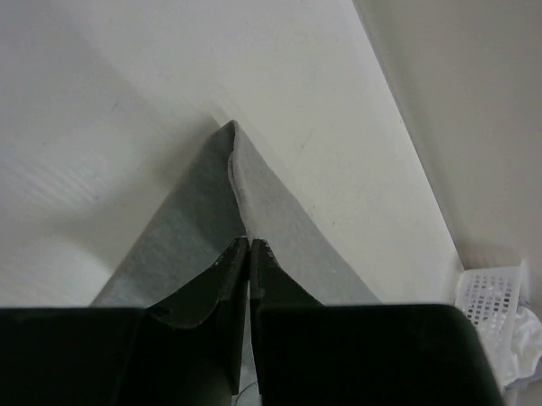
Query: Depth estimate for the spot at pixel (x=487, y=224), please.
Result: Close to 63.4 centimetres.
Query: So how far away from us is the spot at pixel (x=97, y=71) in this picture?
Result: I'd say 18.6 centimetres.
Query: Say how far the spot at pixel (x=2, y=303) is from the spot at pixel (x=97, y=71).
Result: Around 12.7 centimetres, point to point.
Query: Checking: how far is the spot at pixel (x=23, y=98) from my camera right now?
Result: Somewhere near 16.2 centimetres.
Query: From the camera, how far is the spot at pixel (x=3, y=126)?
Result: The camera is 15.7 centimetres from the spot at pixel (x=3, y=126).
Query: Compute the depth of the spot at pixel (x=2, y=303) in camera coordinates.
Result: 15.9 centimetres or so.
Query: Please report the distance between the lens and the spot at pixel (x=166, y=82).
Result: Roughly 21.7 centimetres from the viewpoint.
